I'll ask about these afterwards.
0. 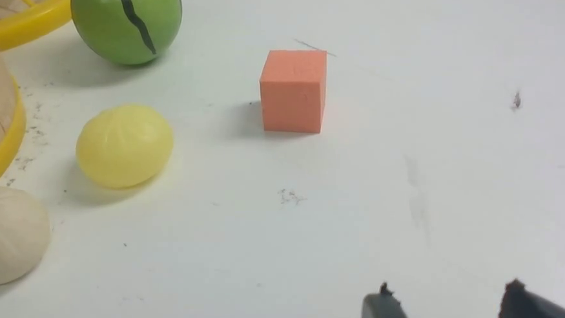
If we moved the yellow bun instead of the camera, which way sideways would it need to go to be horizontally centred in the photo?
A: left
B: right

B

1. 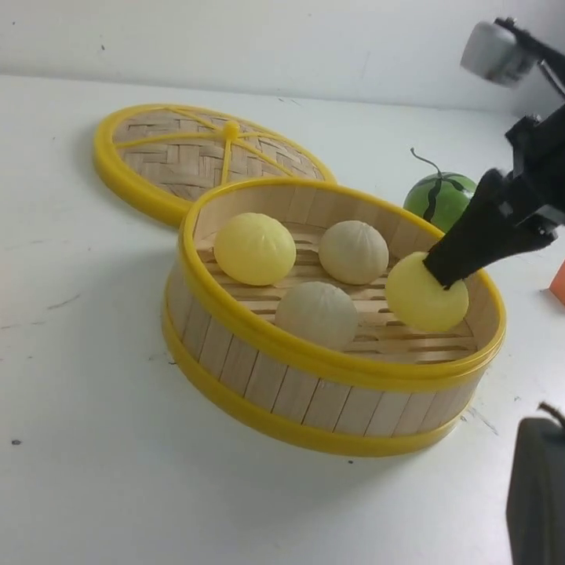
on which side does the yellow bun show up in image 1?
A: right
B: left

A

